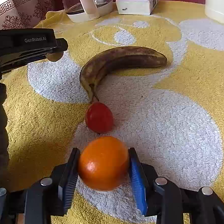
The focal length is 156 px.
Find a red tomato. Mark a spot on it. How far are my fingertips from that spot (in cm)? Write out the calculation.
Where the fingertips would meet: pixel (103, 156), depth ≈ 12.9 cm
Red tomato: pixel (100, 116), depth ≈ 14.2 cm
Forward = object depth - fingertip depth = 14.2 - 12.9 = 1.3 cm
Right of the fingertips ≈ -0.3 cm
Down from the fingertips ≈ -3.3 cm
Distance = √(forward² + right² + down²) = √(1.3² + (-0.3)² + (-3.3)²) = 3.6 cm
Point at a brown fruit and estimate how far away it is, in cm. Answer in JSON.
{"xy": [54, 57], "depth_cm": 19.6}
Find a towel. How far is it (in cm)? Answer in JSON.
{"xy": [217, 104], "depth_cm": 13.9}
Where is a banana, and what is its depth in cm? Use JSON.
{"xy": [119, 58], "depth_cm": 19.5}
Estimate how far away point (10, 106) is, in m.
0.224
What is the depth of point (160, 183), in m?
0.072
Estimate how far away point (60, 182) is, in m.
0.075
